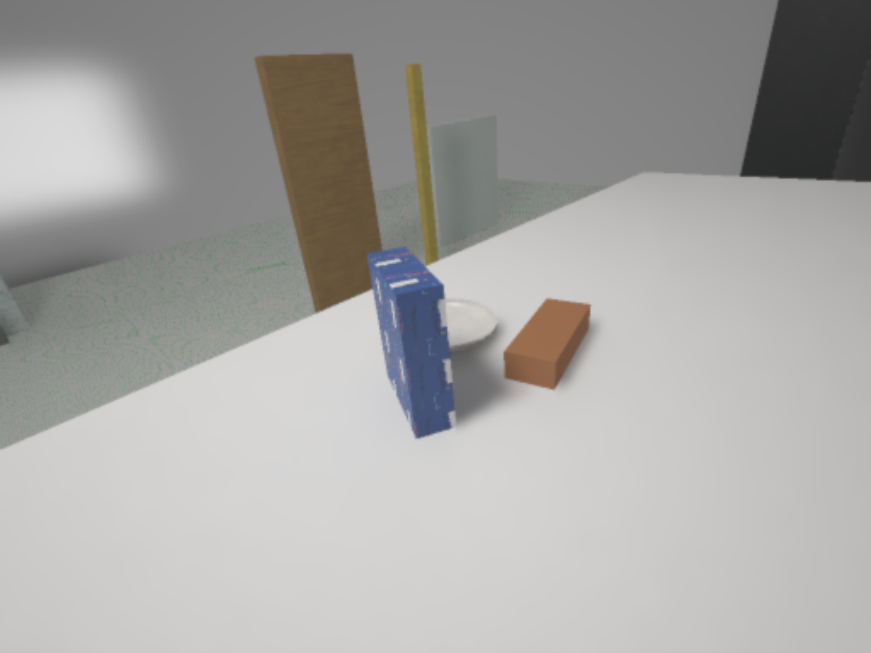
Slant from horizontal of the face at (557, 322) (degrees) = 0
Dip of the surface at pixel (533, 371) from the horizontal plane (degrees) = 90
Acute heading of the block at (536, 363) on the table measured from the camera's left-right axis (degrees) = 60
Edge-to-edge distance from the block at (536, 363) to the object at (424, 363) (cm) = 7.5
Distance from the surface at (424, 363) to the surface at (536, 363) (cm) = 13.2
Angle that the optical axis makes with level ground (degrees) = 28
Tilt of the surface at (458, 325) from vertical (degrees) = 90
